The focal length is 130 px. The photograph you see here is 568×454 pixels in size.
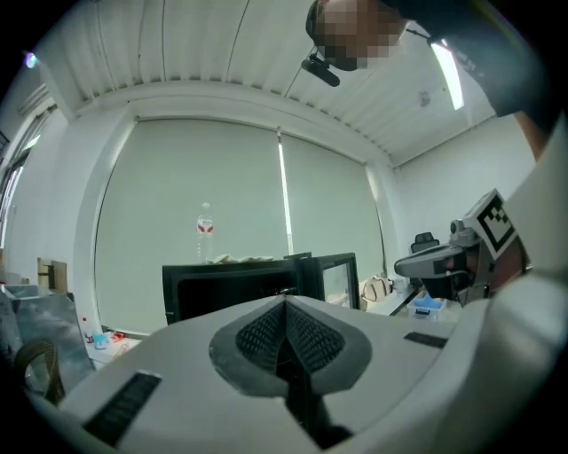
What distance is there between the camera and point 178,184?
0.958 meters

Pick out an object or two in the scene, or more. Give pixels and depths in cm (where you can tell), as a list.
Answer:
- water bottle (206, 230)
- fridge (231, 285): 33.7 cm

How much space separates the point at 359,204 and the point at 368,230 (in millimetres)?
409

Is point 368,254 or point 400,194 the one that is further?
point 400,194

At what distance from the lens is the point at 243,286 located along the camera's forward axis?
35.7 centimetres

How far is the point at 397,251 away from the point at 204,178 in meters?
2.707

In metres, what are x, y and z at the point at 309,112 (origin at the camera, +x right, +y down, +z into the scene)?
(0.363, -1.590, 1.464)

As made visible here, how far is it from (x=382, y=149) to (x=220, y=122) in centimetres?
299.6

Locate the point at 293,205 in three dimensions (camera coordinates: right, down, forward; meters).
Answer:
(0.109, -0.236, 1.348)

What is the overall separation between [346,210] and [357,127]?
1543mm

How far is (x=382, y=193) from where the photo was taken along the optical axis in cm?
196.0

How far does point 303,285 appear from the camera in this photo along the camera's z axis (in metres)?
0.382

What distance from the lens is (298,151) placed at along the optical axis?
1570mm

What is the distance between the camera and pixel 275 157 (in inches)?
55.51

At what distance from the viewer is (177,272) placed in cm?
25.8

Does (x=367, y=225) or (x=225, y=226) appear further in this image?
(x=367, y=225)

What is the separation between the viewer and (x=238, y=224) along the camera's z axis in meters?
1.093
